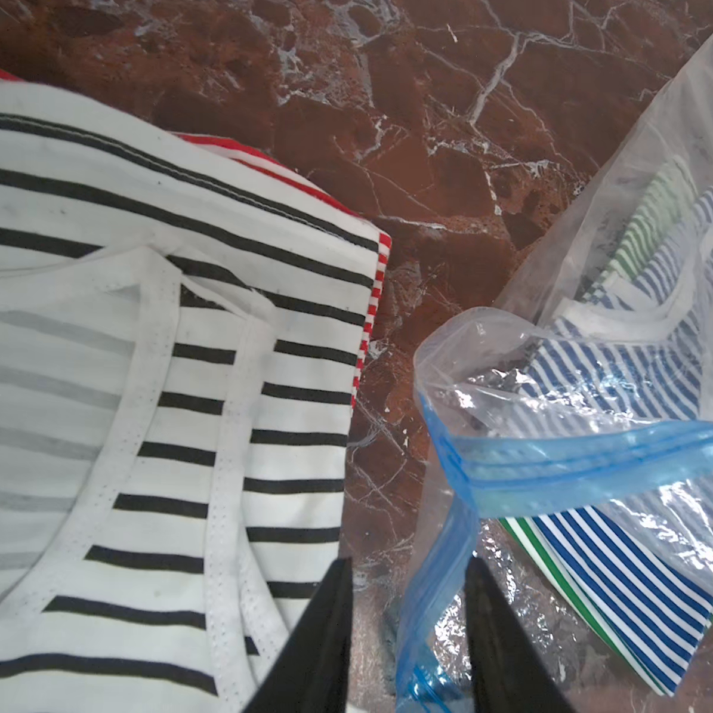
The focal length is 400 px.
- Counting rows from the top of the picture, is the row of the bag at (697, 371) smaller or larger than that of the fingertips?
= smaller
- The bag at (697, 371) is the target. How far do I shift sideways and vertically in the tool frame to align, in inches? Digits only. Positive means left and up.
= (-8.4, -2.2)
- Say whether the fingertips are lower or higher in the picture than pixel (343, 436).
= lower
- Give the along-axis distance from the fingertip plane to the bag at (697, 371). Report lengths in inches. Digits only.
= 7.7
